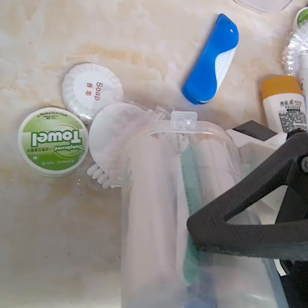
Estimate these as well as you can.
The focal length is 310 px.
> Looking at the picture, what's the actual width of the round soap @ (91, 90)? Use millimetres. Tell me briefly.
Close to 46 millimeters.
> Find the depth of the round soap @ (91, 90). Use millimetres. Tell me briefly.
That's 238 millimeters.
